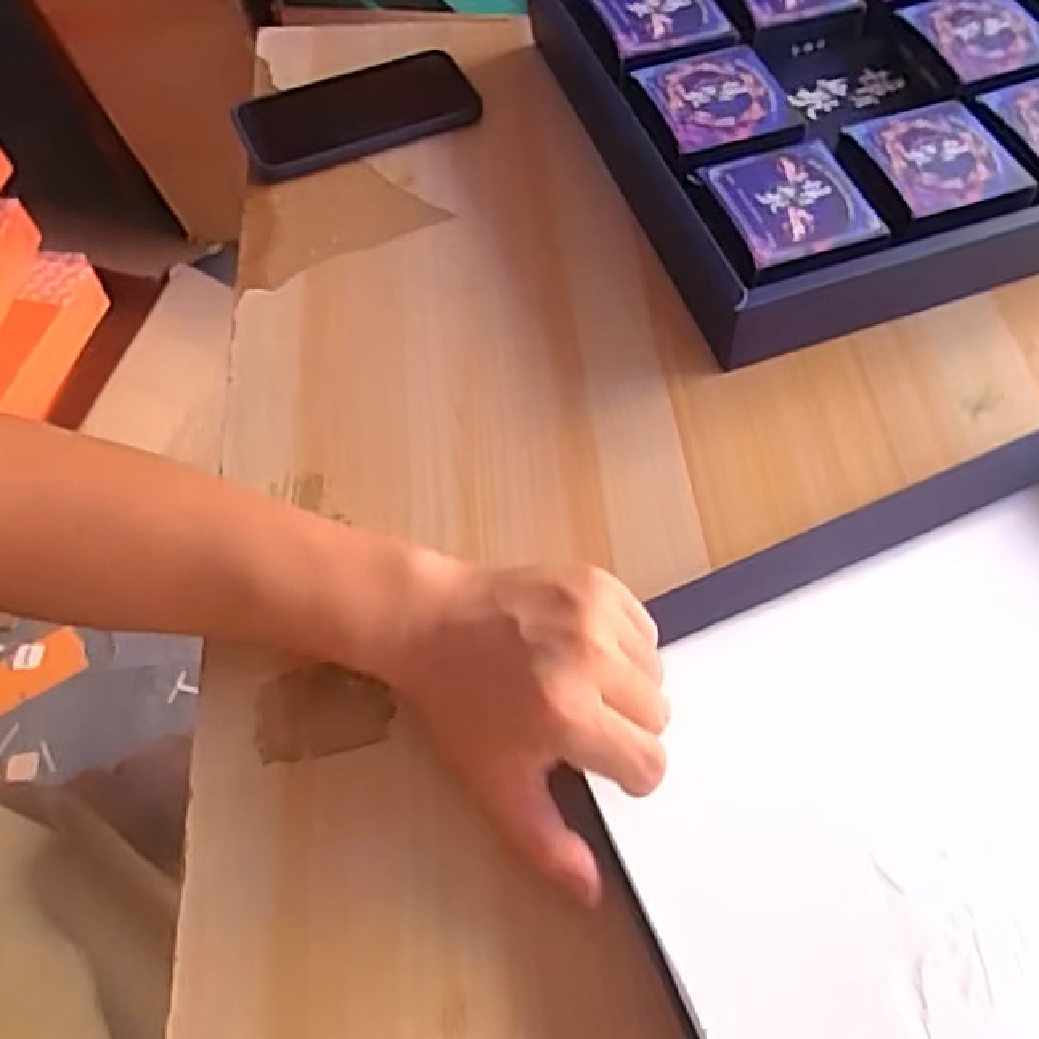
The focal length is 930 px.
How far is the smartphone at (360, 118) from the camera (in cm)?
65.8
